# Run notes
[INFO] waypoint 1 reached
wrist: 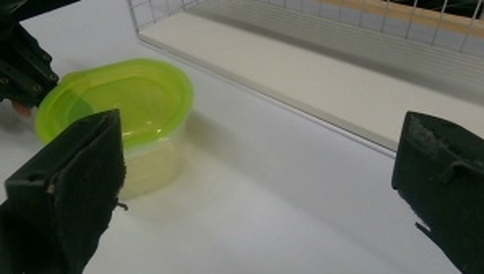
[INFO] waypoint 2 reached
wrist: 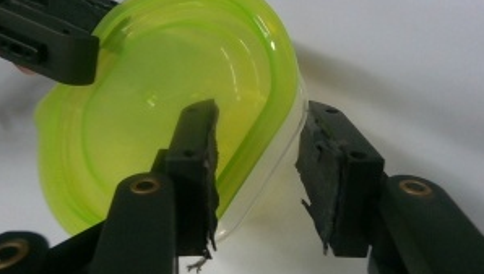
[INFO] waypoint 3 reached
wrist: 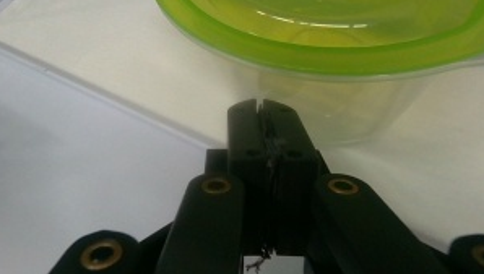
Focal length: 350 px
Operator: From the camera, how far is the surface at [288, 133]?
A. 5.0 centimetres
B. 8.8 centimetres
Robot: B
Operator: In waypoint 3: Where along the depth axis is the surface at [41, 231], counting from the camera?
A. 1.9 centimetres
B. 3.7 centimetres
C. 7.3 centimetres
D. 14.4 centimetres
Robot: D
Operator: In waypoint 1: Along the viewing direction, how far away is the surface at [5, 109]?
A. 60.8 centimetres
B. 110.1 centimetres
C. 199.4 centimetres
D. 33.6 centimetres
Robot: D
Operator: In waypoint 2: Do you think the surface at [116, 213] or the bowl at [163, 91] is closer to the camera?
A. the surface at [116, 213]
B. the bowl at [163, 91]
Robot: A
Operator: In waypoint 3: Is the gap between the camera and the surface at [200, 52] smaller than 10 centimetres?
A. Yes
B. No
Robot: B
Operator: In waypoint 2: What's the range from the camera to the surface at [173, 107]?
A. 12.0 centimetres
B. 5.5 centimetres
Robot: A
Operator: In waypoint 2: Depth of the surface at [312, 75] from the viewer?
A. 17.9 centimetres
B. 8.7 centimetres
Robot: A
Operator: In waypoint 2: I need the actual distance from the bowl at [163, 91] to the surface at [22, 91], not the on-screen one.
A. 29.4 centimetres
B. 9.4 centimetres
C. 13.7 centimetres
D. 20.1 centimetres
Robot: D
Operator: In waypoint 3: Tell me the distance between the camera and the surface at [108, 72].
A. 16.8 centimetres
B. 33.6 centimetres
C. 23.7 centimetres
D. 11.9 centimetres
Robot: A
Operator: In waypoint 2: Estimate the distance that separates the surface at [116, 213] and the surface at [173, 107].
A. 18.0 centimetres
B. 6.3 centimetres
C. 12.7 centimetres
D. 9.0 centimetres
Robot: B
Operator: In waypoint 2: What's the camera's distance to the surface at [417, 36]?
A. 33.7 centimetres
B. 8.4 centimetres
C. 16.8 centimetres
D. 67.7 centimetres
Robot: C
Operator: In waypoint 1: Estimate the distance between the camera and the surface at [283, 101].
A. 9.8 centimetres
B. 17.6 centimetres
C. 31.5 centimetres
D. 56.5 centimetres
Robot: C
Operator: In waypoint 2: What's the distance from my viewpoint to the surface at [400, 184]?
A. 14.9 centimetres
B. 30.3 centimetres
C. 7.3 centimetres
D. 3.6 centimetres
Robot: C
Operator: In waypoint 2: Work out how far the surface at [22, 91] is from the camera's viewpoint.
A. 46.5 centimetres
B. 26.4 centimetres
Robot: B
